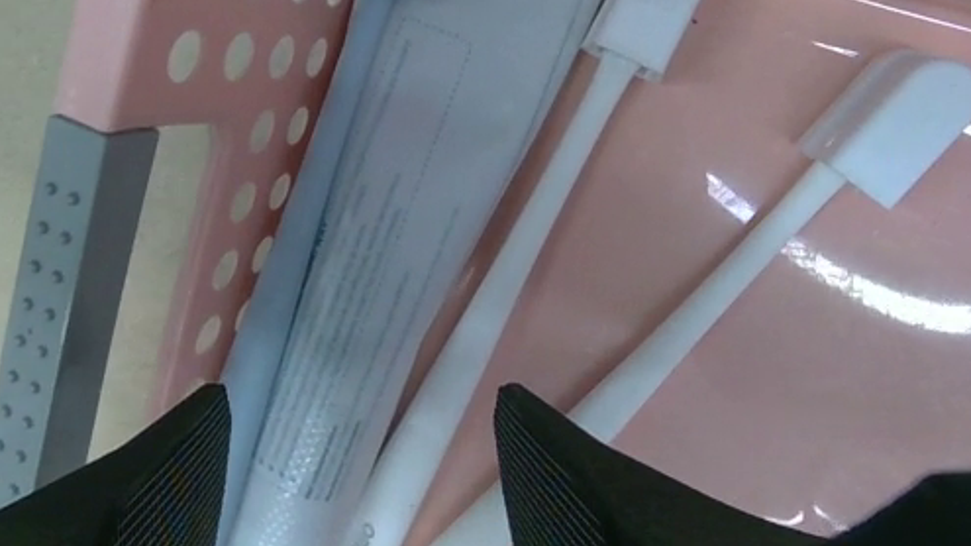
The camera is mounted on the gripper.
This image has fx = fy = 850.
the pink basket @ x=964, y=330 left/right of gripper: right
